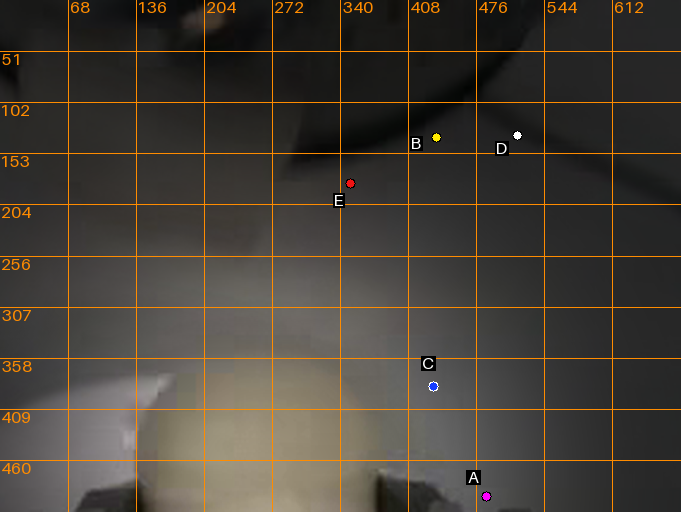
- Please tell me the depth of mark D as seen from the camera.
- ~0.513 m
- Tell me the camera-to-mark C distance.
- ~0.458 m
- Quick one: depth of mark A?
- ~0.451 m
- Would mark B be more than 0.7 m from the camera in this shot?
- no
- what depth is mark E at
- ~0.473 m
